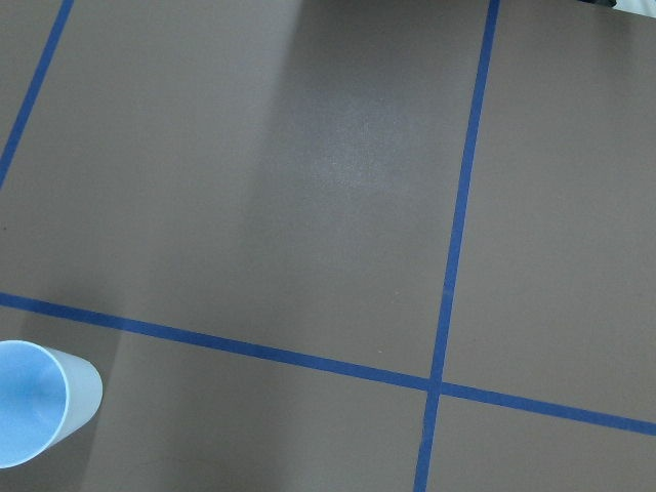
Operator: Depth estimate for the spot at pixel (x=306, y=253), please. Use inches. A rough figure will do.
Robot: 16 inches.
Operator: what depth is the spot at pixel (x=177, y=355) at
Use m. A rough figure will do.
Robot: 0.38 metres.
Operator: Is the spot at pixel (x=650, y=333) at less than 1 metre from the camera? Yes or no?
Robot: Yes.
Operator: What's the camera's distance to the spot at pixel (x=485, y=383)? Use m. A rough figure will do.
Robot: 0.39 metres.
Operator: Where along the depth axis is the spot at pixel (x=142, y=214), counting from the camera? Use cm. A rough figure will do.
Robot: 41 centimetres.
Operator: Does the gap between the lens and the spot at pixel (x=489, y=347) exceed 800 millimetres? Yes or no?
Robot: No.
